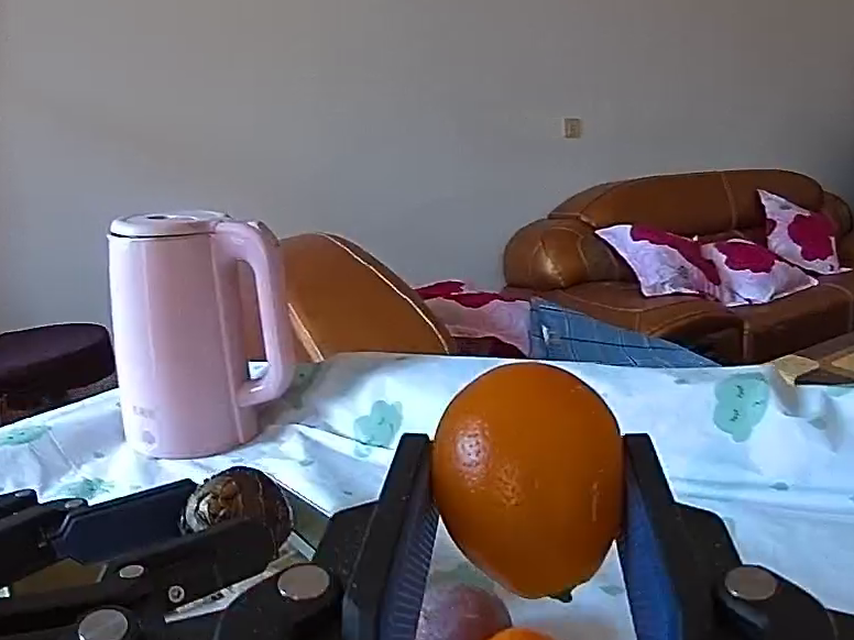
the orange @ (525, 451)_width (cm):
3
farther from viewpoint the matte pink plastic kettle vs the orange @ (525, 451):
matte pink plastic kettle
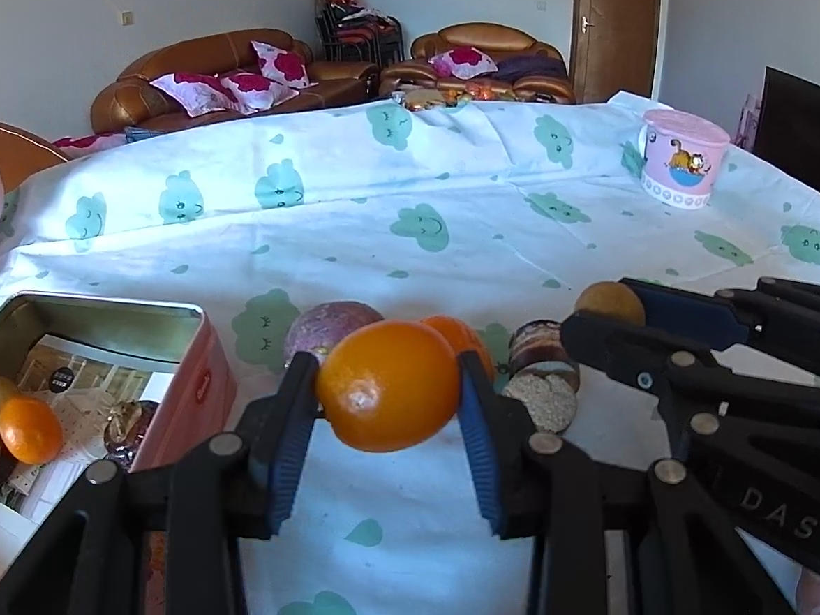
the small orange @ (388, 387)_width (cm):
4
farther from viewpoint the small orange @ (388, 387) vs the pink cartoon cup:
pink cartoon cup
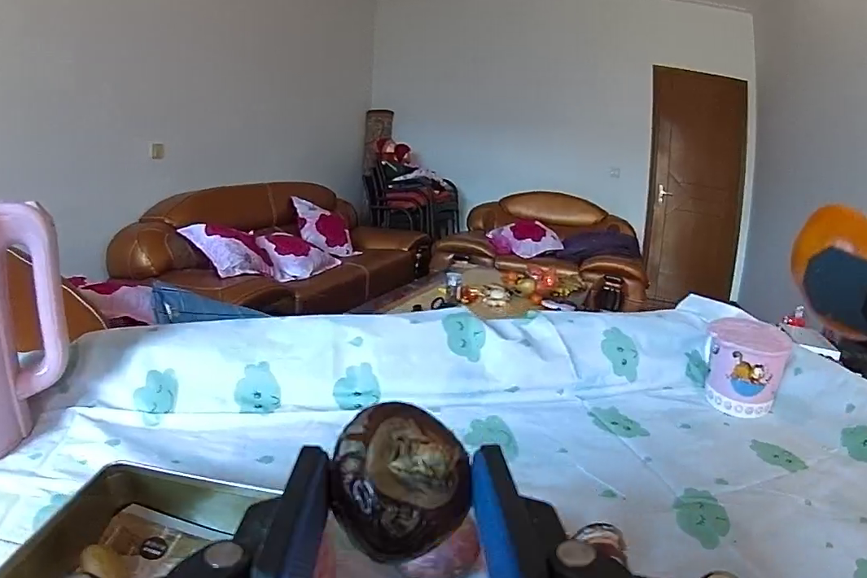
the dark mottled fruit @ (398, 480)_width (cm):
4
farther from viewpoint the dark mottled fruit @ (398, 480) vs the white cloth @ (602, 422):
white cloth
